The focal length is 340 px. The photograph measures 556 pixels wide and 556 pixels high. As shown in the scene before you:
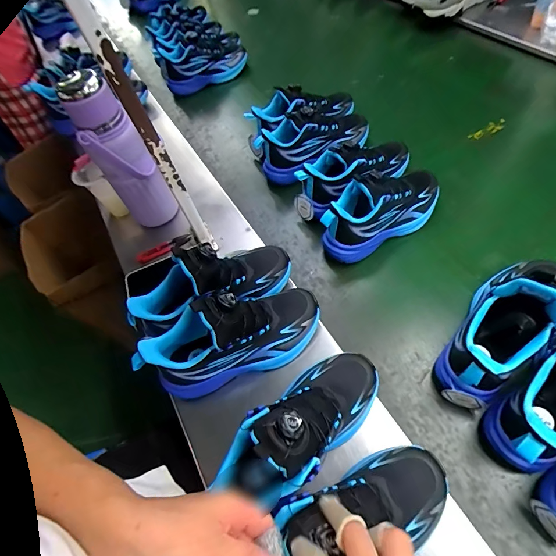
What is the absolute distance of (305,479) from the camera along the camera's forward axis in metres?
0.316

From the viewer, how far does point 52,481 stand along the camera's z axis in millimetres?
261

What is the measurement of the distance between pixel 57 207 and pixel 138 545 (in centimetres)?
118.4

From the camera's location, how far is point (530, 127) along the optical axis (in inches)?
36.67

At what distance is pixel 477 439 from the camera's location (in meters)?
0.414

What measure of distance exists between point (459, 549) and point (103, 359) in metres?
2.165

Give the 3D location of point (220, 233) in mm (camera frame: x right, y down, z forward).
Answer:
(-106, -83, 634)

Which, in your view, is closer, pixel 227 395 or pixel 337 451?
pixel 337 451

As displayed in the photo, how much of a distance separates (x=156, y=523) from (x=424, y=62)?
1.165 m

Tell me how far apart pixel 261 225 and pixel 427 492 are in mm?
481

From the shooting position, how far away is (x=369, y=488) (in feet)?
1.082

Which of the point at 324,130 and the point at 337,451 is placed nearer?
the point at 337,451

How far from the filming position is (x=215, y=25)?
1072 millimetres

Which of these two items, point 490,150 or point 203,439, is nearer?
point 203,439

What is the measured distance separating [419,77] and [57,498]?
1.155 m

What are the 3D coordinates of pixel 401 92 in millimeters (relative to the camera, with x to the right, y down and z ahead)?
(348, -524, 967)

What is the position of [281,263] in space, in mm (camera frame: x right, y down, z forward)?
(6, -22, 511)

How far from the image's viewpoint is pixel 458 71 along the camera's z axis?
93.1 cm

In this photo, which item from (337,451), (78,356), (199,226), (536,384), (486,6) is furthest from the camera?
(78,356)

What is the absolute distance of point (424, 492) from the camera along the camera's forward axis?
1.099 feet

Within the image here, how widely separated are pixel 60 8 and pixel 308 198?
1447 mm

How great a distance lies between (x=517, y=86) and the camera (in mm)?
900

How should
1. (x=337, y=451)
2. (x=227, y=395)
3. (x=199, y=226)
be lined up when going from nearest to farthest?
(x=337, y=451) → (x=227, y=395) → (x=199, y=226)
